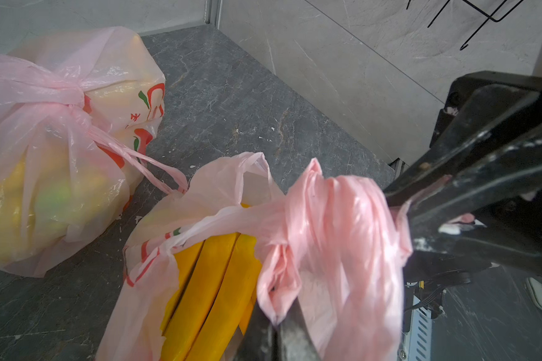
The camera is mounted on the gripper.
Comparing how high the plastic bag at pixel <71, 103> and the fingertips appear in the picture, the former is higher.
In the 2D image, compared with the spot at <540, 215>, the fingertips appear lower.
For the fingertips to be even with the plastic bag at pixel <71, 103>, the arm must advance 5.8 in.
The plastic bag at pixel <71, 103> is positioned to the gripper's left.
